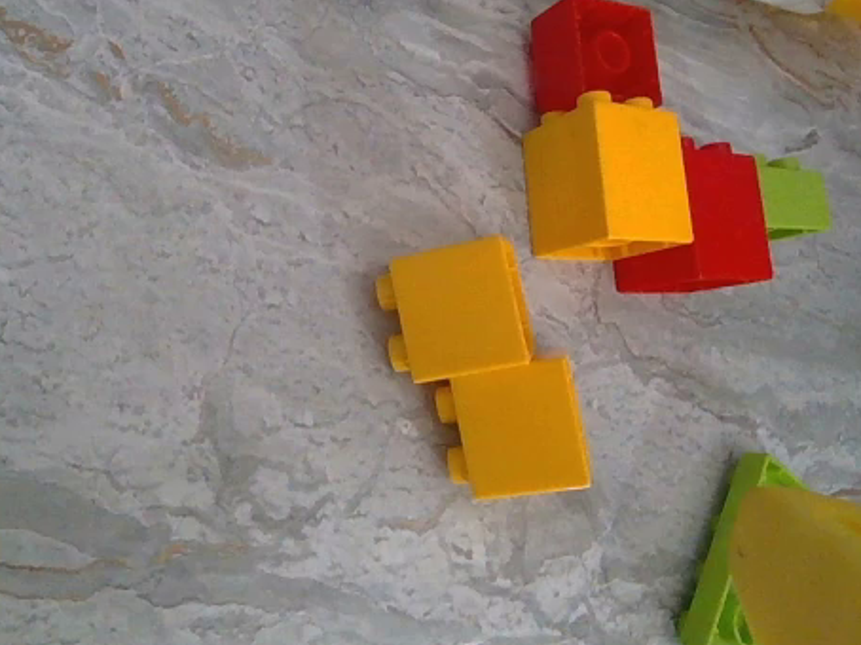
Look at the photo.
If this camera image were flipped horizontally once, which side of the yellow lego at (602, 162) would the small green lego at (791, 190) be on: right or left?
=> left
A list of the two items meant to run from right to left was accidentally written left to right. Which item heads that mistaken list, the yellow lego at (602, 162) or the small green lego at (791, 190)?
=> the yellow lego
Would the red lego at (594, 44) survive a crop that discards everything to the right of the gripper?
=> no
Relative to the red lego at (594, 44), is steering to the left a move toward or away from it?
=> away from
